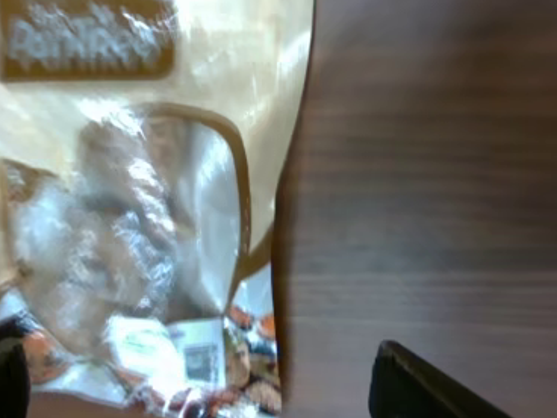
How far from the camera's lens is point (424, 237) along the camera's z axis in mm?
188

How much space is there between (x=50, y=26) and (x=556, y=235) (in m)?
0.183

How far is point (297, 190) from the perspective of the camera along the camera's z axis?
0.192m

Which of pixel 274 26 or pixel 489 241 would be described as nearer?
pixel 274 26

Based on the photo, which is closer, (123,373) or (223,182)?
(223,182)

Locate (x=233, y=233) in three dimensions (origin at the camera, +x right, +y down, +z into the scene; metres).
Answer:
(-0.017, 0.009, 0.185)

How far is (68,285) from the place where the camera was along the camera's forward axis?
21.5 centimetres

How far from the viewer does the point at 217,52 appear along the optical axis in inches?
6.29

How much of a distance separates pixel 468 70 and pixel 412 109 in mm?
20

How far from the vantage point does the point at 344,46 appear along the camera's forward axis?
0.540 feet

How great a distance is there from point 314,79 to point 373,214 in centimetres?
5.4

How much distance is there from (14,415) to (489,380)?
18.0cm

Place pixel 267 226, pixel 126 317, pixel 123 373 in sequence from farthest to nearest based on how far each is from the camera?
pixel 123 373 → pixel 126 317 → pixel 267 226

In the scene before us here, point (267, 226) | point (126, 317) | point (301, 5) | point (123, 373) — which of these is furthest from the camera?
point (123, 373)

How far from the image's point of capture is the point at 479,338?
20.1cm

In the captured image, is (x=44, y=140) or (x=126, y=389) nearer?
(x=44, y=140)

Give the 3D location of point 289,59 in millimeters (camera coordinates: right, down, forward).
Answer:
(3, -49, 163)

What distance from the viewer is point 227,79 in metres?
0.164

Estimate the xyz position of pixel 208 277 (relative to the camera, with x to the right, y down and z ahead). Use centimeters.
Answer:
(-2.9, 2.8, 19.9)

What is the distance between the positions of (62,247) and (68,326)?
39 mm

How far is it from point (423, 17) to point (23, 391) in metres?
0.148

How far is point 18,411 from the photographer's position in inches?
3.54

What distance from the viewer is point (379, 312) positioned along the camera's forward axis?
0.207 m
